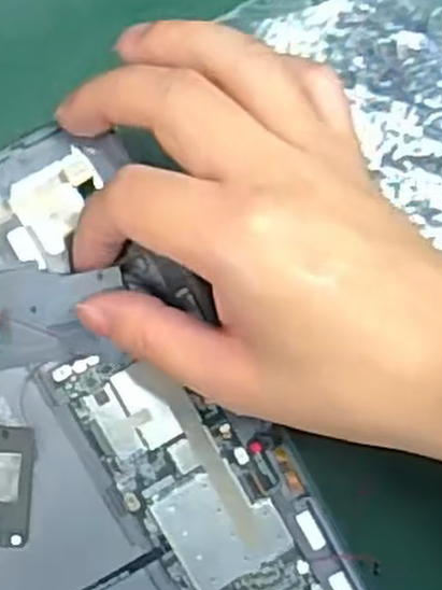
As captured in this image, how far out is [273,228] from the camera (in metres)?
0.222

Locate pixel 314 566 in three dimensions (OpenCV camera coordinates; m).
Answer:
(0.034, 0.097, 0.297)

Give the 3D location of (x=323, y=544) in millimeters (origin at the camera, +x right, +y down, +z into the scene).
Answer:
(37, 89, 298)

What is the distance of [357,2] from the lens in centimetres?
33.8

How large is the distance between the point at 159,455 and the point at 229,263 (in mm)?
92

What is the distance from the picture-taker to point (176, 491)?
285mm

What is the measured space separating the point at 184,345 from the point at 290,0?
0.150 metres

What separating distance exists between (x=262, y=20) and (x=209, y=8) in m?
0.020

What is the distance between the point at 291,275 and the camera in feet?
0.734

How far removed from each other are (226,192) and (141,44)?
60mm

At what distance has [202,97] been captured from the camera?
241mm

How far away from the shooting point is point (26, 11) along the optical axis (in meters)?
0.311

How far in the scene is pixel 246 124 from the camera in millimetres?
239

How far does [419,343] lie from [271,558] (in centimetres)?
10.6

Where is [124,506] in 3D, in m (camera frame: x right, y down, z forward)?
(-0.033, 0.072, 0.281)

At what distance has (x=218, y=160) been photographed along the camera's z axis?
0.237 meters

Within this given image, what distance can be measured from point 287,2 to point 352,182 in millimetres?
112

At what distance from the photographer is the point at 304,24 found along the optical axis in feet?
1.076
